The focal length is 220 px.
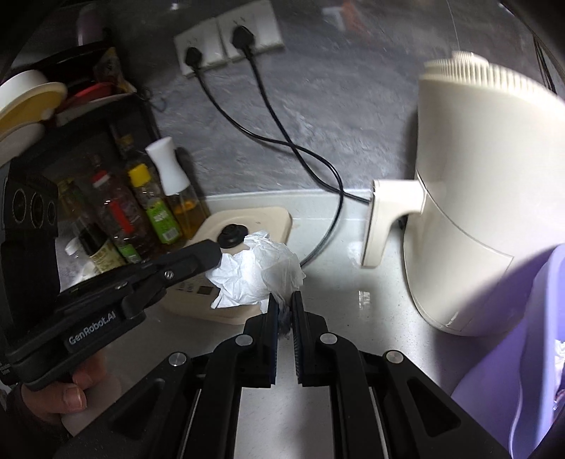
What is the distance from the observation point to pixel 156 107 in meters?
0.313

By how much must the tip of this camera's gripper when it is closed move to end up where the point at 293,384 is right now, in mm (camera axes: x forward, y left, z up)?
(60, -10, -110)

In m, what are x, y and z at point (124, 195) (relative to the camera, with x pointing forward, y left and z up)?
(0.299, 0.274, 0.081)

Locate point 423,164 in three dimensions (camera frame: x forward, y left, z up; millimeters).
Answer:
(176, -142, 78)

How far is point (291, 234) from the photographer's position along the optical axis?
36.6 cm

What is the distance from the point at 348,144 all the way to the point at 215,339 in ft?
1.093

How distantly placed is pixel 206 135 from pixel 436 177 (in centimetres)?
36.0

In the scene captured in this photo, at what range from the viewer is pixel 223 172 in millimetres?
392

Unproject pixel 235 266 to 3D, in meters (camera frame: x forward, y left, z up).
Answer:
(0.127, 0.028, -0.014)

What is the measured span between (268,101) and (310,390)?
1.245ft

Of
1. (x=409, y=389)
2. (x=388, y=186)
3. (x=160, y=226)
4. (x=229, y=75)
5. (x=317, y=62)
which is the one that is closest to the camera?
(x=409, y=389)

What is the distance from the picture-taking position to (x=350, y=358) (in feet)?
0.208

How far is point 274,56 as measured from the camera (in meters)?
0.227

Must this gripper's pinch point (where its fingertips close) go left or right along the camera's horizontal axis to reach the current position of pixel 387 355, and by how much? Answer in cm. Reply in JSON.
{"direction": "right", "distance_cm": 3.6}

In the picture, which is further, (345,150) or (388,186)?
(345,150)

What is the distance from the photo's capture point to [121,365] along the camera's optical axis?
220 mm

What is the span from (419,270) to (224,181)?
365mm

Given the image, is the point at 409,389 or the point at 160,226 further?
the point at 160,226

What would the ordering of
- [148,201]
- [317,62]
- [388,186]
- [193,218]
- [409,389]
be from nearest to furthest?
[409,389]
[388,186]
[317,62]
[148,201]
[193,218]

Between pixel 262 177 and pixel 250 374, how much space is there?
1.169 feet

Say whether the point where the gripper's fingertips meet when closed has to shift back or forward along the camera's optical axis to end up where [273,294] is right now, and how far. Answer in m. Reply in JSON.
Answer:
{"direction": "back", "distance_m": 0.021}

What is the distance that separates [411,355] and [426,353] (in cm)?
1.8

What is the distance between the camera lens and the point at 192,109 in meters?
0.310

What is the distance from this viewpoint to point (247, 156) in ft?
1.169

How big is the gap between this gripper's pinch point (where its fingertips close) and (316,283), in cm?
16.2

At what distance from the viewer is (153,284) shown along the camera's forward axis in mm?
88

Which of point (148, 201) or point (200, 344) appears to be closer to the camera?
point (200, 344)
